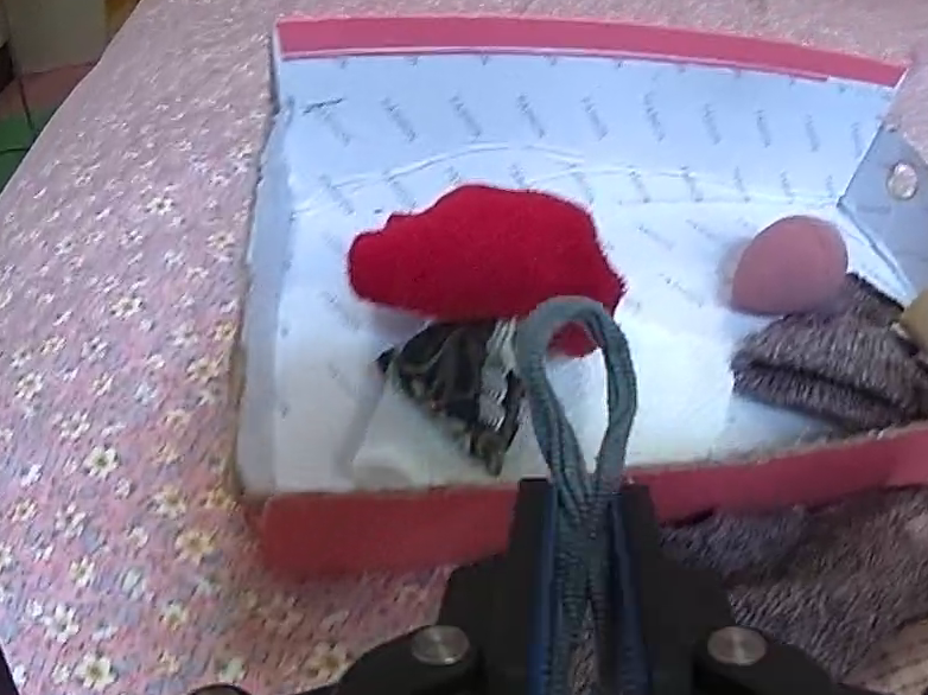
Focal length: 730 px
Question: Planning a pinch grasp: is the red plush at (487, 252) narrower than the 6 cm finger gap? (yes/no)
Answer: Yes.

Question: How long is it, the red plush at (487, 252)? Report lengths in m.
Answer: The span of the red plush at (487, 252) along its longest direction is 0.072 m.

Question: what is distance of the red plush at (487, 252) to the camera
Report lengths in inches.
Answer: The red plush at (487, 252) is at a depth of 7.9 in.

